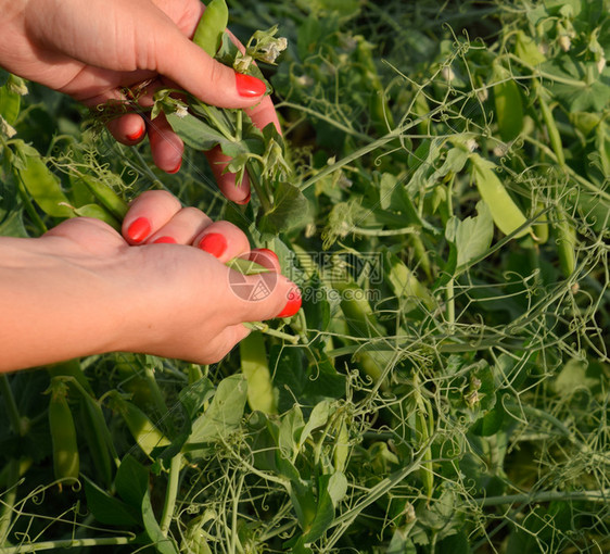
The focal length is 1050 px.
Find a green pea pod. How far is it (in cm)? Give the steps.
Pixel: (63, 433)
Edges: (55, 377), (68, 483)
Apparent size = sqrt((68 - 55)**2 + (483 - 377)**2) = 107 px
Physical size ~ 6.5 cm
Depth = focal length * physical size / apparent size = 1050 * 6.5 / 107 = 63.8 cm
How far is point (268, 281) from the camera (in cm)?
56.5
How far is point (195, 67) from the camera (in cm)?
58.2
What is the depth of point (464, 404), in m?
0.609
